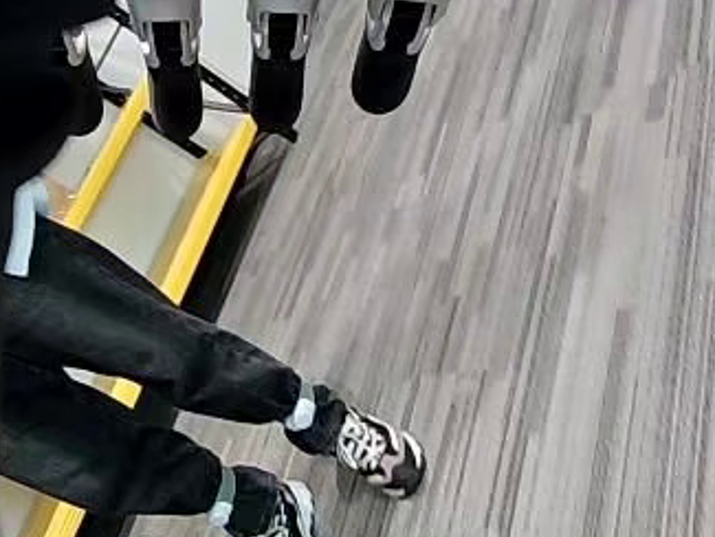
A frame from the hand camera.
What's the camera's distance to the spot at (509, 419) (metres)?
0.948

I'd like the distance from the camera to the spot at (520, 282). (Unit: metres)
1.059

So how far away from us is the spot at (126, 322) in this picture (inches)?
31.3

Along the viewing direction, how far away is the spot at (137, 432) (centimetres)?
87.4

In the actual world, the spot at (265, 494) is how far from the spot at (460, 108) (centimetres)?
85.6

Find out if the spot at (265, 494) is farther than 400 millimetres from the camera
yes

